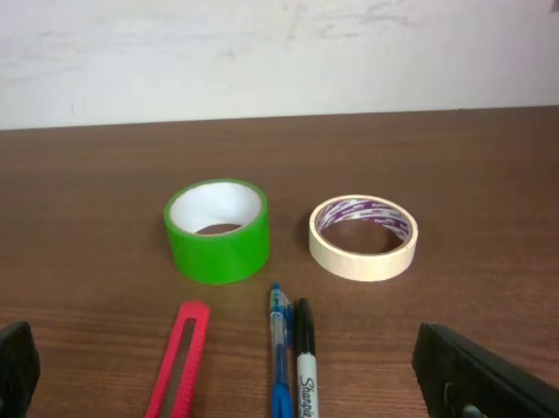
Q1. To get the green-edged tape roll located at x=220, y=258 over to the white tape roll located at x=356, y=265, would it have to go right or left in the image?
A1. Right

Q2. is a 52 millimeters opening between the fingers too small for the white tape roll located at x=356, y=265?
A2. Yes

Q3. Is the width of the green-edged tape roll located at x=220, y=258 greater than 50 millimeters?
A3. Yes

